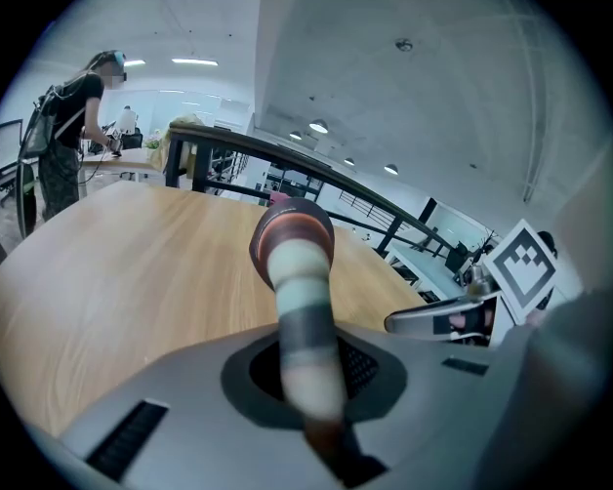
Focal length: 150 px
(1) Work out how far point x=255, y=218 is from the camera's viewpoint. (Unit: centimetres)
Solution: The depth is 48.7 centimetres.
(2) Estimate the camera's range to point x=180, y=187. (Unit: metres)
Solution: Approximately 0.598 metres.
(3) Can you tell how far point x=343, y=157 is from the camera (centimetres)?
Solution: About 624.7 centimetres from the camera.
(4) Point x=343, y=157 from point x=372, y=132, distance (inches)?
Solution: Around 94.9 inches.
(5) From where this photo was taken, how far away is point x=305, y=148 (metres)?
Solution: Point x=305, y=148 sits about 6.043 metres away.
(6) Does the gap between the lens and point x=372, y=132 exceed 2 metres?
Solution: Yes
